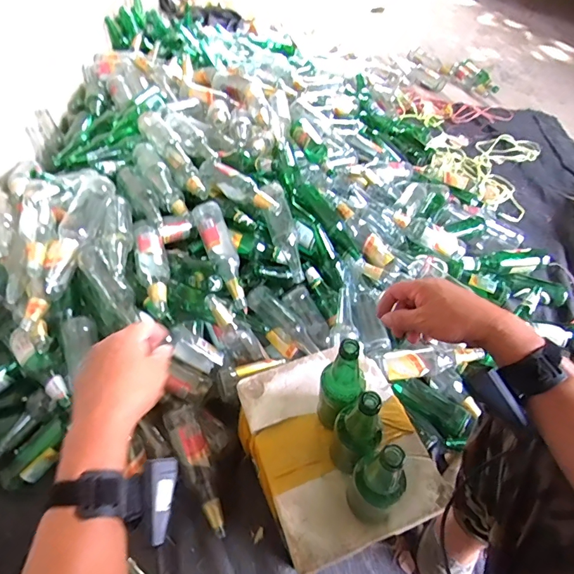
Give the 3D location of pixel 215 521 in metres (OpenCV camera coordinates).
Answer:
(-0.138, 0.456, 0.803)

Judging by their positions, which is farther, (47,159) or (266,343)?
(47,159)

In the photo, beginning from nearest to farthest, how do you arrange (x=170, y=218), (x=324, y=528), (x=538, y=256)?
(x=324, y=528)
(x=170, y=218)
(x=538, y=256)

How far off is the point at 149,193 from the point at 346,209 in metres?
0.513

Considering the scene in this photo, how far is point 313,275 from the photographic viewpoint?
1054 millimetres

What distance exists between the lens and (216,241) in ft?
3.214

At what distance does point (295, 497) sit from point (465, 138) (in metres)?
1.656

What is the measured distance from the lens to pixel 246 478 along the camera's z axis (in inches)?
33.55

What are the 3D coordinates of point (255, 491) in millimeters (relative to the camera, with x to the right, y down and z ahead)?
(-64, 420, 847)

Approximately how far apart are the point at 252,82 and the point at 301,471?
1184 mm

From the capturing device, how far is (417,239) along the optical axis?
1.129 meters

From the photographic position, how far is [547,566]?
0.420 m

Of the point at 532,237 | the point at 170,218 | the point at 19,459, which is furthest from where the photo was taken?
the point at 532,237

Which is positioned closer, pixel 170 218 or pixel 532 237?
pixel 170 218

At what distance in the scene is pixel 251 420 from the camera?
28.74 inches

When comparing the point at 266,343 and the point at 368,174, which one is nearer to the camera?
the point at 266,343

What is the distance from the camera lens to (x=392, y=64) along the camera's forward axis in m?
2.038

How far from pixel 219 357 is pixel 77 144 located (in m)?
0.735

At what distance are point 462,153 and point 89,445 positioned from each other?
1712 mm

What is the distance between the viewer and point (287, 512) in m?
0.644

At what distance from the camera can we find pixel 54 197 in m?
0.905

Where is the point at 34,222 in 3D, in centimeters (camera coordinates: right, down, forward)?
(-54.3, -14.0, 89.0)

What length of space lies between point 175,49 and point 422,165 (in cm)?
107.2
